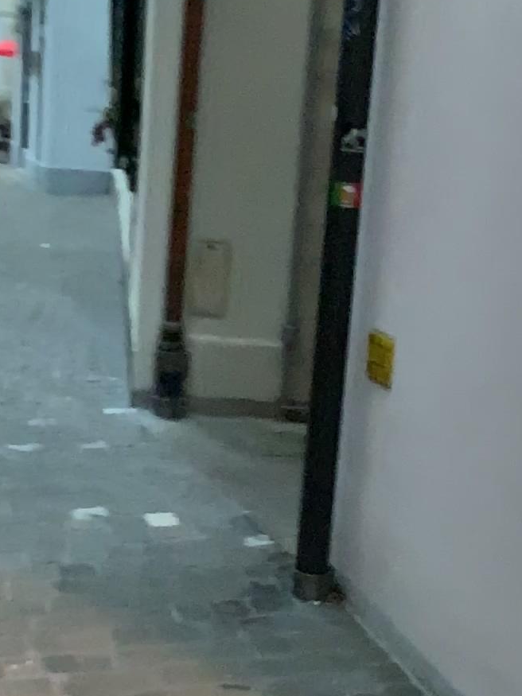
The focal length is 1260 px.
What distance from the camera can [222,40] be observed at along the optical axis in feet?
15.7

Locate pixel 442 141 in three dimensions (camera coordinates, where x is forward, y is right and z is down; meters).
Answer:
(2.85, 0.41, -0.47)

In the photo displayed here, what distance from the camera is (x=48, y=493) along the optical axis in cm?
396

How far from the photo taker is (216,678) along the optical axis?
2837mm

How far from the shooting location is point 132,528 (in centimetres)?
372

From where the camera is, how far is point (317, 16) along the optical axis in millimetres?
4791

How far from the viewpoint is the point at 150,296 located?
4.94 meters

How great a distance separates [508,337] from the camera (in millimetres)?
2539

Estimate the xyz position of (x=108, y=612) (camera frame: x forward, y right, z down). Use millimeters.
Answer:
(3140, -374, 649)

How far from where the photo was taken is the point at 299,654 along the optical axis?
2.99 m

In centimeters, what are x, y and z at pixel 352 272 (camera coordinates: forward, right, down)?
(316, 23, -19)

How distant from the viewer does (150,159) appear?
4.83 metres
